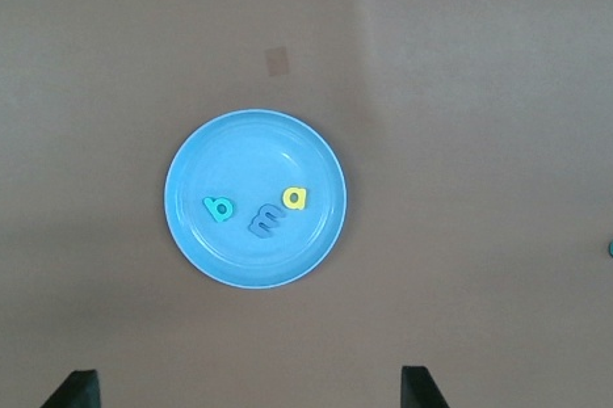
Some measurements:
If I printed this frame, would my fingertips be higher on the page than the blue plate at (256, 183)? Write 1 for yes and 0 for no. 0
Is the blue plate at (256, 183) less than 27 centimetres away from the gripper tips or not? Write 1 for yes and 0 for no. 0
